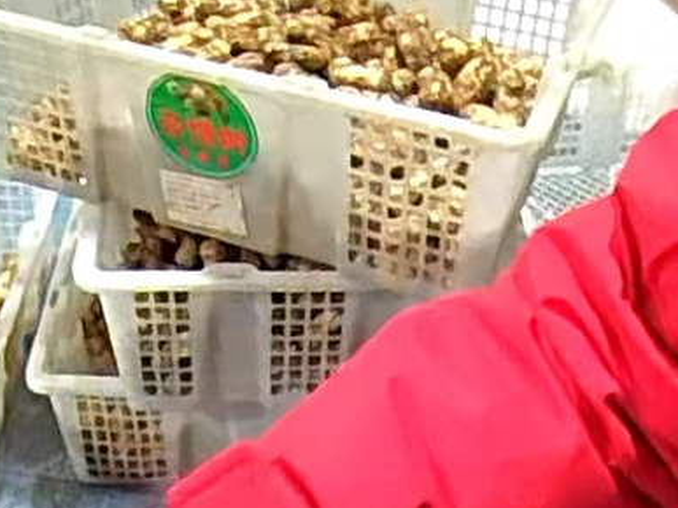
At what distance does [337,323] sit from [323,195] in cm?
11.1

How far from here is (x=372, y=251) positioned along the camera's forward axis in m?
0.73

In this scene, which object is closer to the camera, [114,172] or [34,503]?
[114,172]

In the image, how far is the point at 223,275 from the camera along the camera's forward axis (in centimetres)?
75.5

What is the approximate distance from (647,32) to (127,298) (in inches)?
33.62

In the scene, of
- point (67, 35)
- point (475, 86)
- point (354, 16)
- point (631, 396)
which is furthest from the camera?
point (354, 16)

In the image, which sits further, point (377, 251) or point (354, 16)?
point (354, 16)

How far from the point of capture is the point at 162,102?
71.2 centimetres

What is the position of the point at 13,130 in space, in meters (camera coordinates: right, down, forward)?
(-0.254, -0.096, 0.803)

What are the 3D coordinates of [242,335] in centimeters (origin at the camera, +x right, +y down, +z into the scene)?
(-7.6, 6.4, 82.2)

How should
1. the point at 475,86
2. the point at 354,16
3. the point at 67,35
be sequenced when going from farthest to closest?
1. the point at 354,16
2. the point at 475,86
3. the point at 67,35

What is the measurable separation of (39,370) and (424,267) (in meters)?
0.37

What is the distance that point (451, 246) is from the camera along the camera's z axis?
27.47 inches

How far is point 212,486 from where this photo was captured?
0.32 metres

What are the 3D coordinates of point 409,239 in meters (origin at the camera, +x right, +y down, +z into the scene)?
(0.048, -0.010, 0.714)

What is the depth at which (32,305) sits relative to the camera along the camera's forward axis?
3.675 ft

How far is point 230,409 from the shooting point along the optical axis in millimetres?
890

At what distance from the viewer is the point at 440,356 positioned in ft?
1.19

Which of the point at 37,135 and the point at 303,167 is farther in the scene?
the point at 37,135

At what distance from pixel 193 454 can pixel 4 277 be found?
34.1 cm

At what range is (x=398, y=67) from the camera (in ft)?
2.77

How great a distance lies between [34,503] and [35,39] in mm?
467

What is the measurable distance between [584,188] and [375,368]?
1094 millimetres
